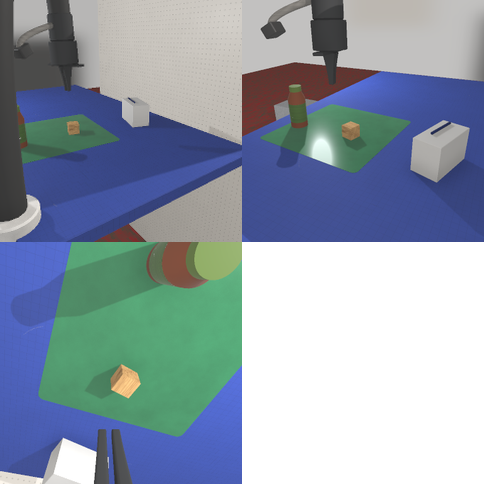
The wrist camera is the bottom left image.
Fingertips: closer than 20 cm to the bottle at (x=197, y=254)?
Yes

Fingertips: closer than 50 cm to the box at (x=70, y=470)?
Yes

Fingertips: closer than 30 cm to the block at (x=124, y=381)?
Yes

